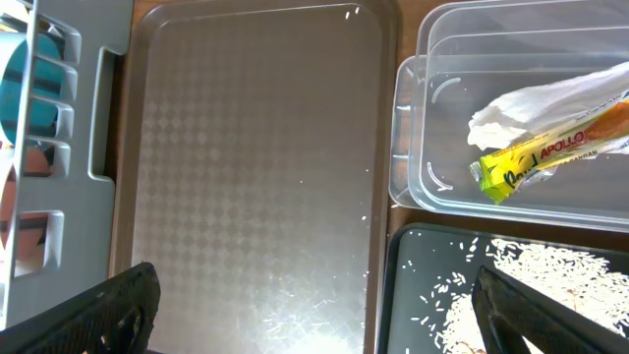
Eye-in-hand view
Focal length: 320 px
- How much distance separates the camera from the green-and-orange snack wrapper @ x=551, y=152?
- 9.2 in
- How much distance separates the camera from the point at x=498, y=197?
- 9.6 in
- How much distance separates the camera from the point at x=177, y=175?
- 14.1 in
